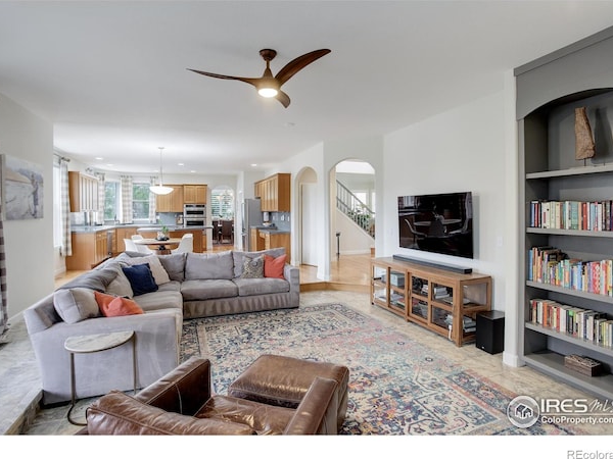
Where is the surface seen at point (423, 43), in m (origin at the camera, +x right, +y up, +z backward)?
(0.90, 1.43, -2.70)

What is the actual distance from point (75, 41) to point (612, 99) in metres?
4.16

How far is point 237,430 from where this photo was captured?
47.6 inches

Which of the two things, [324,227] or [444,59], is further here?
[324,227]

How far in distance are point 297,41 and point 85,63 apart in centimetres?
190

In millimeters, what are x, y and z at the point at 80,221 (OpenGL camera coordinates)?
(-5794, 196, -8998)

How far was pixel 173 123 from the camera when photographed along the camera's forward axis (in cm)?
513

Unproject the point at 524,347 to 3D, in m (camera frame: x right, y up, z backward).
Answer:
(2.00, -1.08, -3.24)

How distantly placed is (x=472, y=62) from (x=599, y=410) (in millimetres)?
2894

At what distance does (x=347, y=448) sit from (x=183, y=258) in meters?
4.65

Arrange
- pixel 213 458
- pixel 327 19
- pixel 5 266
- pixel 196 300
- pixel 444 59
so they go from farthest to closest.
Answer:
pixel 196 300 > pixel 5 266 > pixel 444 59 > pixel 327 19 > pixel 213 458

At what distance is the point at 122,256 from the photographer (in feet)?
16.4

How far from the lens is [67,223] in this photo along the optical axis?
24.8 feet

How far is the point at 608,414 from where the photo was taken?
250 centimetres

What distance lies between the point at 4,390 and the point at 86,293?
873 mm

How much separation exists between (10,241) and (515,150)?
5.48m

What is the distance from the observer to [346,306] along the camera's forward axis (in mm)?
5299

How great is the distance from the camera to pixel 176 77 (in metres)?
3.35

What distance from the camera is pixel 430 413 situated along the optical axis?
2.50m

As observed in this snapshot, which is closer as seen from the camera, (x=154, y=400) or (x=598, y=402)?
(x=154, y=400)

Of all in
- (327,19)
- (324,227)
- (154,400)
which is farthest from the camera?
(324,227)

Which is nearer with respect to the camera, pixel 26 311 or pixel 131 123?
pixel 26 311

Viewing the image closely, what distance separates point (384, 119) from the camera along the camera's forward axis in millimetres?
4992
